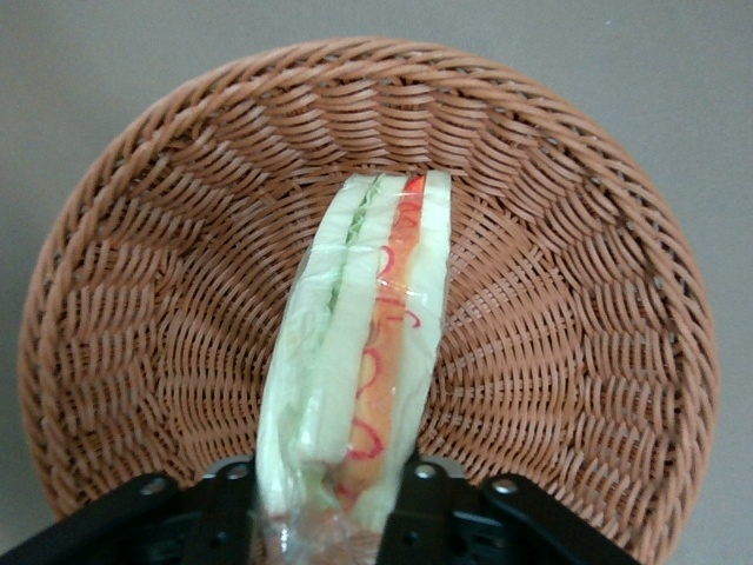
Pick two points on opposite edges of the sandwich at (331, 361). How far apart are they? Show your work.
Actual size ≈ 5.0 cm
Opposite edges: (275, 348), (429, 385)
Size in the image = √((429 - 275)² + (385 - 348)²) = 158 px
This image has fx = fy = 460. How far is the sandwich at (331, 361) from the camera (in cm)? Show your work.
Distance = focal length × actual size / size in the image = 460 × 5.0 / 158 = 14.6 cm
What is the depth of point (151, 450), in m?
0.234
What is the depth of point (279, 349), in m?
0.142
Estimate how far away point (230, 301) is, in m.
0.233
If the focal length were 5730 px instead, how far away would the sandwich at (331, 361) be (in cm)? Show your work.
Distance = focal length × actual size / size in the image = 5730 × 5.0 / 158 = 181.3 cm
